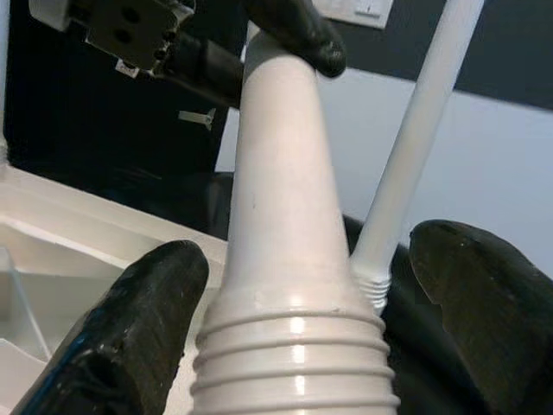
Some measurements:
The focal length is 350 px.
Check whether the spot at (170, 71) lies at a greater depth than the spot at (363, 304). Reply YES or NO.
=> YES
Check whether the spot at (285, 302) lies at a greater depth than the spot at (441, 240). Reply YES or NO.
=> NO
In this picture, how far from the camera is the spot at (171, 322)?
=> 3.0 inches
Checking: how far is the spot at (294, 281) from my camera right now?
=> 2.7 inches
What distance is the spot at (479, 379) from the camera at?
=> 2.9 inches
